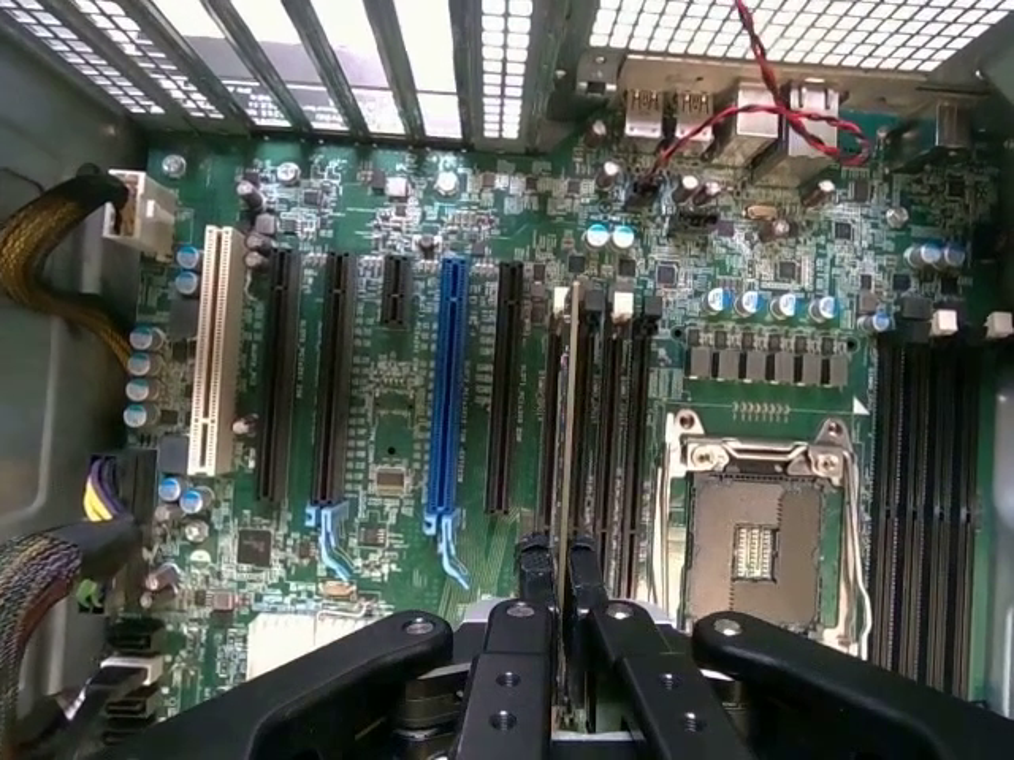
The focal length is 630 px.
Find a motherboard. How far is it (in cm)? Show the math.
Position in the image: (414, 360)
Edge pixels: (130, 429), (877, 396)
Size in pixels = √((877 - 130)² + (429 - 396)²) = 748 px
Physical size ≈ 27.5 cm
Depth = focal length × physical size / size in pixels = 630 × 27.5 / 748 = 23.2 cm
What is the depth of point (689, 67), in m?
0.20
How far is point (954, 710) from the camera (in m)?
0.08
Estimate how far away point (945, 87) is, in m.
0.20
